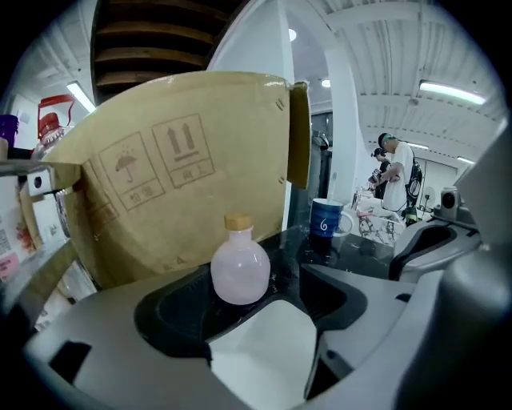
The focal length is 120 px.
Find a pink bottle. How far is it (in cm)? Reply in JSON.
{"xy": [239, 272], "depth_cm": 11.8}
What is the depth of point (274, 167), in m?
0.19
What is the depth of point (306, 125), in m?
0.20
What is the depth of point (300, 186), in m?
0.34
